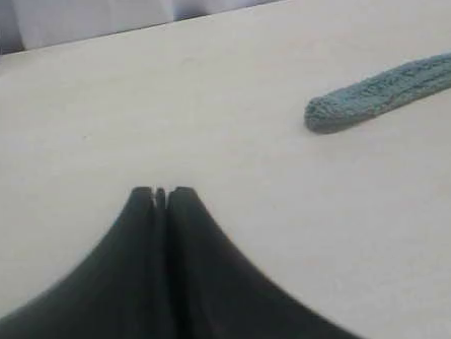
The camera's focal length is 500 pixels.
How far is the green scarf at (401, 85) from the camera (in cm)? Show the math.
Physical size ≈ 3.7 cm
Edges: (395, 67), (408, 104)
Apparent size = √((408 − 395)² + (104 − 67)²) = 39 px
Depth = focal length × physical size / apparent size = 500 × 3.7 / 39 = 47.4 cm
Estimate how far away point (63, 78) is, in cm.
60.3
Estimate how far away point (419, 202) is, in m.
0.355
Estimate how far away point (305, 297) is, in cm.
30.9
